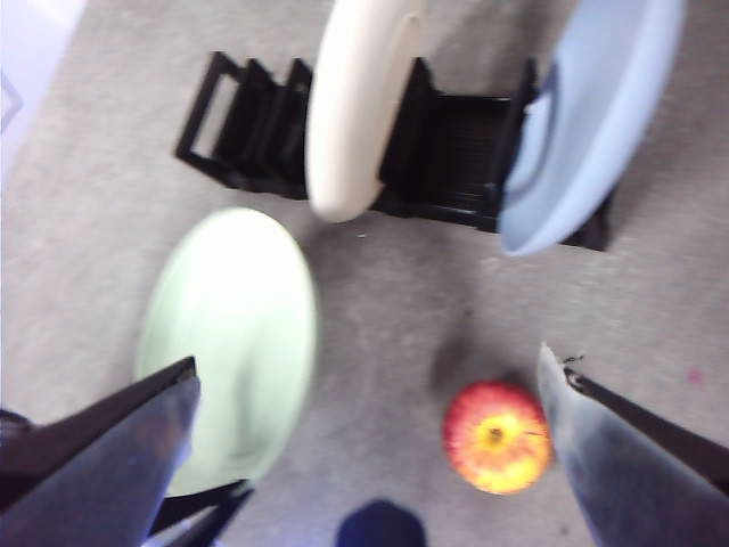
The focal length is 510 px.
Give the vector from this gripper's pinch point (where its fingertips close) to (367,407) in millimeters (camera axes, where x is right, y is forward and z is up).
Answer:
(-5, 295, -87)

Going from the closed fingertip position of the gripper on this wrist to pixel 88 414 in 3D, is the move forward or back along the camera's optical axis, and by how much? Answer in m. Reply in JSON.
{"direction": "back", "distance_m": 0.039}

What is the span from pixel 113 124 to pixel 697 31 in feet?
2.218

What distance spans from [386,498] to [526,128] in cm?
31.5

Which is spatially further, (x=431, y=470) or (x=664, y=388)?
(x=431, y=470)

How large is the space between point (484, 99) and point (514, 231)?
0.477 feet

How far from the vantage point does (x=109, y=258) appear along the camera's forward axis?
631 millimetres

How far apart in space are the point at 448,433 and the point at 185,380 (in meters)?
0.247

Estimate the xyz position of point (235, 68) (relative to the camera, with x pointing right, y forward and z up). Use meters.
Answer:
(-0.144, 0.539, 0.212)

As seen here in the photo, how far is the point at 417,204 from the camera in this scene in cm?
43.5

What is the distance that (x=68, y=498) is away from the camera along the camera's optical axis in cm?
8.2

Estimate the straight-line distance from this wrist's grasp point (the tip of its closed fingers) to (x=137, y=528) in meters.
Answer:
0.062

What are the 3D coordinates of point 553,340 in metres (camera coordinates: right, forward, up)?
(0.133, 0.381, -0.051)

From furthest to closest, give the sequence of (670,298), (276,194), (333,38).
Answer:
(276,194) → (670,298) → (333,38)

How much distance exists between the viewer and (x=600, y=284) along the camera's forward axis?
37.7 centimetres

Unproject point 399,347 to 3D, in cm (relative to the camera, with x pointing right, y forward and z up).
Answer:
(2.2, 43.1, -6.3)

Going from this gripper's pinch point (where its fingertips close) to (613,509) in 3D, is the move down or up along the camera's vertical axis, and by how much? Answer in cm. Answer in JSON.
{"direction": "down", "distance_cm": 2.1}

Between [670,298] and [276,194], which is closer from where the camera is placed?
[670,298]

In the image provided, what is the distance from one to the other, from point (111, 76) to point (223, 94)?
23.9 cm

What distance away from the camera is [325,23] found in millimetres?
578

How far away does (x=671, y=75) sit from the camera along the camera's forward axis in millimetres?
394

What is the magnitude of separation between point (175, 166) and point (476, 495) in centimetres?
49.4

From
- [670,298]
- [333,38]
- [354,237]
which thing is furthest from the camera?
[354,237]

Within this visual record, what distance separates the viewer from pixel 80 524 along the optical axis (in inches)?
3.34

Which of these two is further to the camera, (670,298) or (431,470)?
(431,470)

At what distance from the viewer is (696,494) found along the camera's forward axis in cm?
8.1

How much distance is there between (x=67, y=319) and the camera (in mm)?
634
